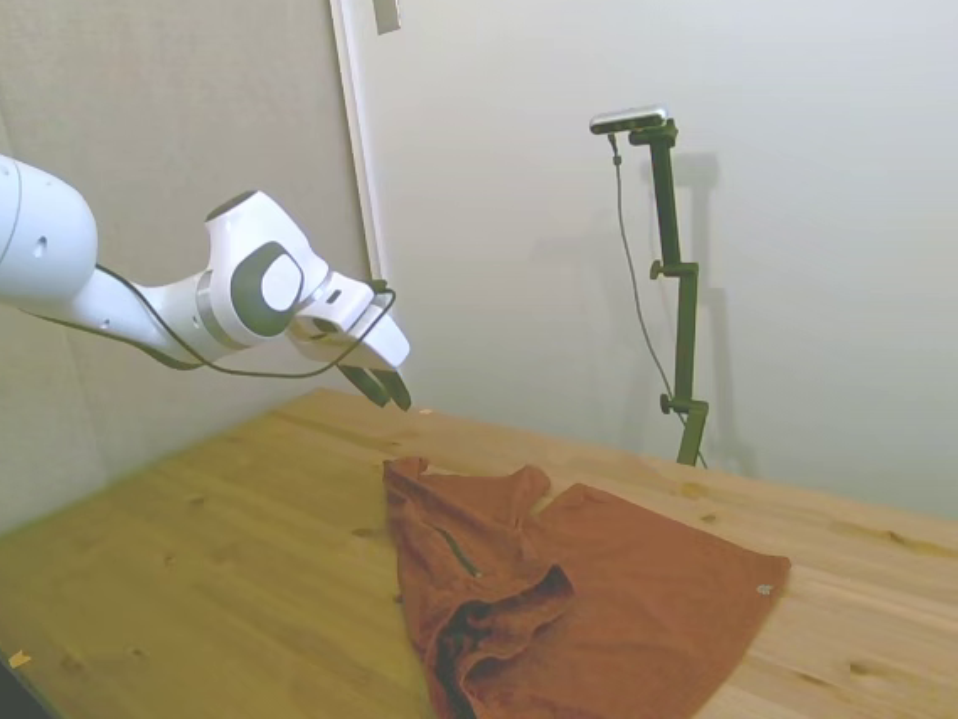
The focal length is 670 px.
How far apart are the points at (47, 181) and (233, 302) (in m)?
0.206
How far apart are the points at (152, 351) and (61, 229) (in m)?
0.244
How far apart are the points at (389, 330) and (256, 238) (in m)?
0.184
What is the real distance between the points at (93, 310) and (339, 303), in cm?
25.5
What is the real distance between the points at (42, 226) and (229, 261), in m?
0.213
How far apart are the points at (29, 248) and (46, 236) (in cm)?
1.5
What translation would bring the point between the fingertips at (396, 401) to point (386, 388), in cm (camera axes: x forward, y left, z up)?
-4.7, 1.2, 2.4
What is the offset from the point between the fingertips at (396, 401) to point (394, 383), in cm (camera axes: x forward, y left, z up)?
-4.5, 0.1, 3.0
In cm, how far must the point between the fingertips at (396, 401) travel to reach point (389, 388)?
5.7
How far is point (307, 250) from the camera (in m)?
0.777
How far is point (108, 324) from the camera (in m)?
0.665
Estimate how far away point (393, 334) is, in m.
0.786
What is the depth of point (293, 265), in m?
0.730
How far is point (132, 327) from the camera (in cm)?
68.9
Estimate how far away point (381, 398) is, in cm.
92.5
